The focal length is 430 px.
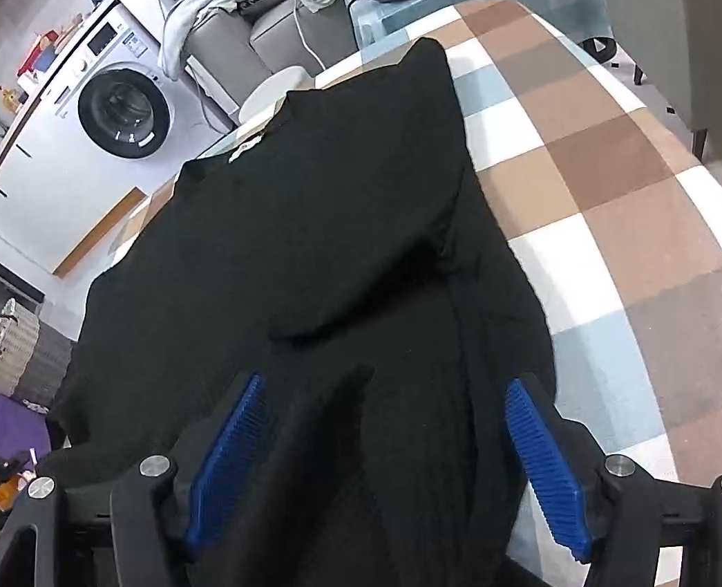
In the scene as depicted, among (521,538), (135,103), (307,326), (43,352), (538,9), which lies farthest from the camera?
(135,103)

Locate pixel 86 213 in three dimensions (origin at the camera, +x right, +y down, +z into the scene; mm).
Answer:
(-1760, -486, 2253)

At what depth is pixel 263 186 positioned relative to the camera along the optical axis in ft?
1.368

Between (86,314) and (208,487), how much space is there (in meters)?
0.573

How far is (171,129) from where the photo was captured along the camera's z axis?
1.906 m

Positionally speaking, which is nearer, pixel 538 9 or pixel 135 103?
pixel 538 9

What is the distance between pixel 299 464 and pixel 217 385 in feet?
0.390

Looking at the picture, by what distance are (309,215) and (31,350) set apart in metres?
1.504

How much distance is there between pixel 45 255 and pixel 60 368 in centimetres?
168.4

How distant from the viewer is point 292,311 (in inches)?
11.31

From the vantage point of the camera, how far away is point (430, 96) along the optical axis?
333 millimetres

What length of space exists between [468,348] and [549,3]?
3.138ft

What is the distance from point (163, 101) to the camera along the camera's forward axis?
5.523 feet

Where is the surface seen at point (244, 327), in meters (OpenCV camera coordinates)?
(-0.088, 0.026, 0.313)

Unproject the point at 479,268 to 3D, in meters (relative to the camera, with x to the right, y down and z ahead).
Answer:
(0.062, -0.013, 0.218)

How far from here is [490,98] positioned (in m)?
0.317

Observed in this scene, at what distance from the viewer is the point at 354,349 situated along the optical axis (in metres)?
0.242

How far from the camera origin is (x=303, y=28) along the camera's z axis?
1.353 meters

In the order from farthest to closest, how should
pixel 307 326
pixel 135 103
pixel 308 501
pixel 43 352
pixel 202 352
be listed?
pixel 135 103 → pixel 43 352 → pixel 202 352 → pixel 307 326 → pixel 308 501

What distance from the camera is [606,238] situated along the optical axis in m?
0.206

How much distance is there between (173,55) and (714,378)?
6.011 ft

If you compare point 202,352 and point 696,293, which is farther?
point 202,352
